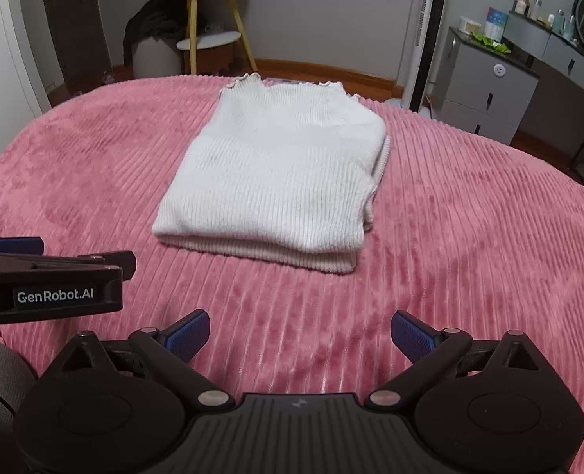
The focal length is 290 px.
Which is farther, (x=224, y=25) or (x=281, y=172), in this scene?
(x=224, y=25)

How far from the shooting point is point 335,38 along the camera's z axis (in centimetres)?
140.9

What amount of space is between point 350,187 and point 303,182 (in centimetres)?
3.7

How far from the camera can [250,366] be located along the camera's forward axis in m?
0.183

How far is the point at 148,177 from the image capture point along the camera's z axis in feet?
0.987

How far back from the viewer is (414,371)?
0.065 metres

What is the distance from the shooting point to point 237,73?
5.408 ft

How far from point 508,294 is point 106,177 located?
470mm

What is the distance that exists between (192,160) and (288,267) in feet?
0.420

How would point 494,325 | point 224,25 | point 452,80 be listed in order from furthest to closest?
point 224,25 → point 452,80 → point 494,325

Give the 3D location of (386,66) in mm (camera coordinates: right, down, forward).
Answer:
(544, -1008, 1454)

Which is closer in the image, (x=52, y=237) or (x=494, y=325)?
(x=494, y=325)

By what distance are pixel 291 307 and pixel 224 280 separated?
55 millimetres

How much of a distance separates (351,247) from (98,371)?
0.575 ft

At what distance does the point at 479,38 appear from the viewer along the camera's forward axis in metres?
0.894

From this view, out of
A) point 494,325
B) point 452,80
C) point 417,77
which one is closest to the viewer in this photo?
point 494,325

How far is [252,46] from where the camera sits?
61.96 inches

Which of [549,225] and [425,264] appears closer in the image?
[425,264]

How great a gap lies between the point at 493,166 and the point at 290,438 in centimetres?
46.2

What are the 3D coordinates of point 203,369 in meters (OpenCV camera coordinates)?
(-0.061, 0.090, 0.179)

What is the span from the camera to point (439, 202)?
0.287 m

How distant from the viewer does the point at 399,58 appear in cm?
138.3

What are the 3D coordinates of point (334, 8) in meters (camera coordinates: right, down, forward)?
(0.223, -1.284, 1.257)
